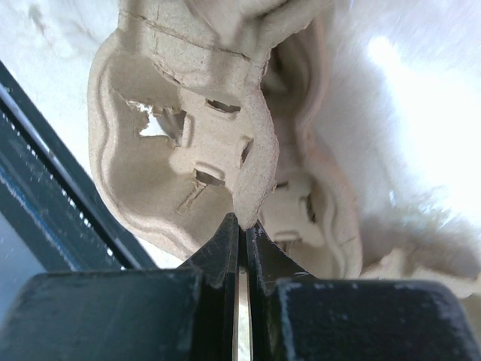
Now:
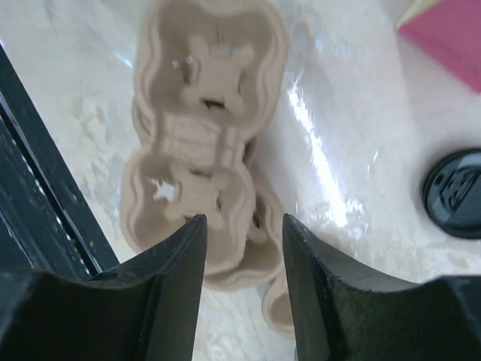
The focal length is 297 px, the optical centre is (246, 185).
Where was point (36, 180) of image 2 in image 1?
[84, 212]
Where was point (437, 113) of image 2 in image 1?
out of view
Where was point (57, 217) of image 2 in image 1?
[111, 248]
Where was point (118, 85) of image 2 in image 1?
hidden
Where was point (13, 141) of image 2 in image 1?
[56, 175]
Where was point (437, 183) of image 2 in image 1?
out of view
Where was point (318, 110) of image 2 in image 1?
[402, 34]
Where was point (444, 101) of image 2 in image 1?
out of view
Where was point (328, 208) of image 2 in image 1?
[450, 193]
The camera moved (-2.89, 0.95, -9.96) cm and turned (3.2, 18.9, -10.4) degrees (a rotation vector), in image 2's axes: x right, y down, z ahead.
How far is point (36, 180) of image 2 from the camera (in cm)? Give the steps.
Match in image 1: (84, 212)
Lens distortion: small
Without the rotation = (84, 212) rotated by (-3.2, -18.9, 10.4) degrees = (-84, 190)
Parallax in x = -84 − 36 = -120 px
Pixels from centre = -84 − 246 = -330 px
Depth = (focal length × move right − pixels from centre × move ahead) / parallax = (297 × (-2.89) − (-330) × (-9.96)) / (-120) = (-858.33 − 3286.8) / (-120) = -4145.13 / (-120) = 34.5 cm
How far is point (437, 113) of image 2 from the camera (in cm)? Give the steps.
Match in image 1: out of view, so can't triangulate
Depth by eye ≈ 29.7 cm
